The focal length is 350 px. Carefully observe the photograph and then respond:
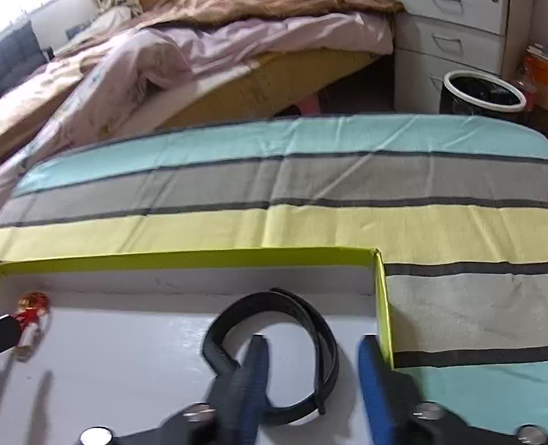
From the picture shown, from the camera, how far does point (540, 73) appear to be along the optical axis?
0.855 meters

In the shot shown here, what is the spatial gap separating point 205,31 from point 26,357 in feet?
2.889

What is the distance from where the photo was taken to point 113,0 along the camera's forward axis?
2.077 m

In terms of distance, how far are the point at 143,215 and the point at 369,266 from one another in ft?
0.585

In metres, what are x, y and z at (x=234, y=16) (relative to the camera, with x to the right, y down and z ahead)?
(-0.124, -0.583, 0.855)

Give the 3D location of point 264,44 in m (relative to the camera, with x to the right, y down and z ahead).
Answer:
(-0.034, -0.461, 0.817)

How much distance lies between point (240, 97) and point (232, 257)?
75.0cm

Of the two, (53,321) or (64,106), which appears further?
(64,106)

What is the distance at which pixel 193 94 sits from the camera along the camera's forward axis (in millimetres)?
761

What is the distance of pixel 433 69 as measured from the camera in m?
1.003

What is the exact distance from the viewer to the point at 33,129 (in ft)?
2.273

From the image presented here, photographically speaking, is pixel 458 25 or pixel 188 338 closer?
pixel 188 338

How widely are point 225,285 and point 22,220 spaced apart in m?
0.281

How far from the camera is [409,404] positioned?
74 mm

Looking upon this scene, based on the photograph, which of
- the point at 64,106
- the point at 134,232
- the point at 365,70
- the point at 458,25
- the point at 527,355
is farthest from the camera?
the point at 365,70

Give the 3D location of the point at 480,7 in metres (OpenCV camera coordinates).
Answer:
(0.564, -0.647, 0.730)

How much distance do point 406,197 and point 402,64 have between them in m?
1.089

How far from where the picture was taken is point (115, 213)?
0.265 metres

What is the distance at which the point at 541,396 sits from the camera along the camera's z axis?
0.108 meters

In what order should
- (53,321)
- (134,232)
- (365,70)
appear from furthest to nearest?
(365,70) → (134,232) → (53,321)

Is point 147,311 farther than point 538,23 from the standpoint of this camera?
No

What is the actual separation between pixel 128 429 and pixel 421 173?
9.35 inches

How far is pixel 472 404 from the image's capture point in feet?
0.384
